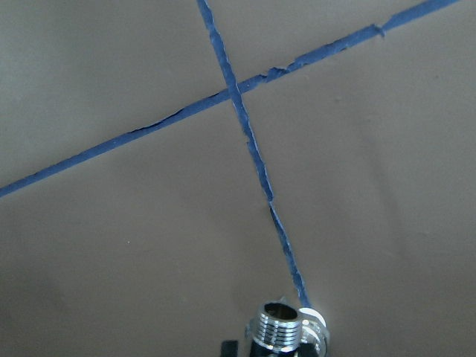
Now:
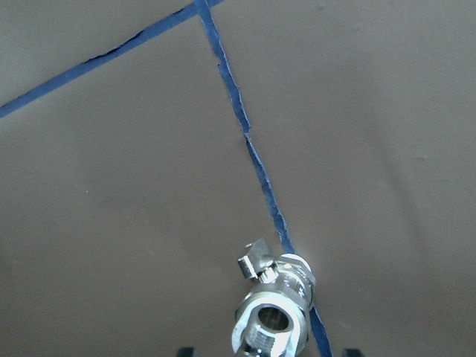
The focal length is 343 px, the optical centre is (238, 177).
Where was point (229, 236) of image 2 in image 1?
[253, 288]
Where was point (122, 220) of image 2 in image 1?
[159, 269]
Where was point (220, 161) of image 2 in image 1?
[247, 224]
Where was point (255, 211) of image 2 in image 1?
[276, 269]
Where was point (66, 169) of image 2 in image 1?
[112, 222]
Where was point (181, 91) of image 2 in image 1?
[214, 162]
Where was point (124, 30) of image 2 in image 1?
[166, 108]
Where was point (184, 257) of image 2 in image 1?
[213, 304]
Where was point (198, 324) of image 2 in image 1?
out of view
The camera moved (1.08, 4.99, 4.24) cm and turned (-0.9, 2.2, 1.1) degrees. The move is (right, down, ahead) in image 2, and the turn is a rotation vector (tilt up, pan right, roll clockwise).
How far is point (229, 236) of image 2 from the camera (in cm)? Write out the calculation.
Same point in image 1: (253, 288)
Lens distortion: small
With the camera's turn undone = (253, 288) rotated by (0.9, -2.2, -1.1) degrees = (242, 282)
Parallax in y = 282 - 236 = 46 px
Pixels from centre = 282 - 177 = 105 px
Depth = (focal length * move down - pixels from centre * move ahead) / parallax = (343 * 4.99 - 105 * 4.24) / 46 = (1711.57 - 445.2) / 46 = 1266.37 / 46 = 27.5 cm
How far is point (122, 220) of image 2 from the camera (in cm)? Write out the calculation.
Same point in image 1: (159, 269)
Lens distortion: small
With the camera's turn undone = (159, 269) rotated by (0.9, -2.2, -1.1) degrees = (147, 266)
Parallax in y = 266 - 220 = 46 px
Pixels from centre = 266 - 177 = 89 px
Depth = (focal length * move down - pixels from centre * move ahead) / parallax = (343 * 4.99 - 89 * 4.24) / 46 = (1711.57 - 377.36) / 46 = 1334.21 / 46 = 29.0 cm
